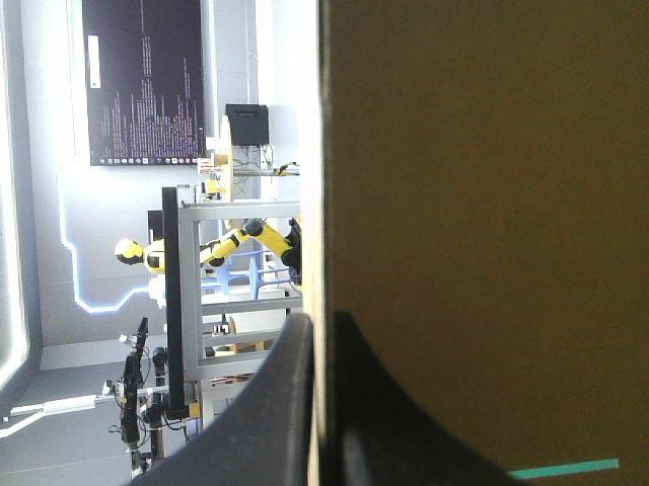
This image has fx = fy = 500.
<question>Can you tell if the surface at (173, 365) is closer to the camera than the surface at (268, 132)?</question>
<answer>yes</answer>
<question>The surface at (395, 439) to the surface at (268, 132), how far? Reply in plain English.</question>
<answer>The direct distance between the surface at (395, 439) and the surface at (268, 132) works out to 5.63 m.</answer>
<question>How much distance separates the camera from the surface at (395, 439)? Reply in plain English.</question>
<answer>The surface at (395, 439) lies at roughly 0.07 m from the camera.</answer>
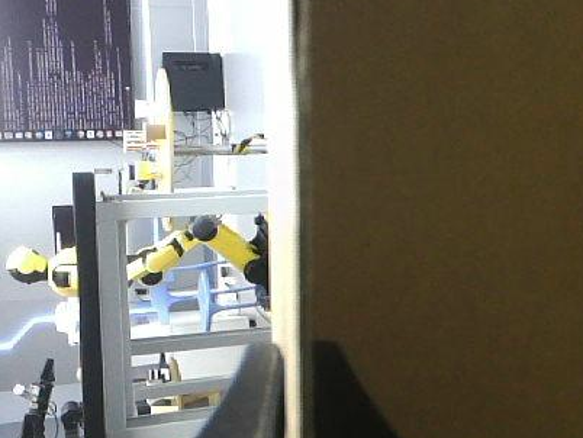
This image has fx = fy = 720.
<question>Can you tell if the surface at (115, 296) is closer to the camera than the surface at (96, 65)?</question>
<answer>yes</answer>
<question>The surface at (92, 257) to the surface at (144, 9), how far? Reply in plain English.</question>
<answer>The direct distance between the surface at (92, 257) and the surface at (144, 9) works out to 4.41 m.</answer>
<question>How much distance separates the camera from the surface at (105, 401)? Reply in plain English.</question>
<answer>The surface at (105, 401) lies at roughly 1.56 m from the camera.</answer>
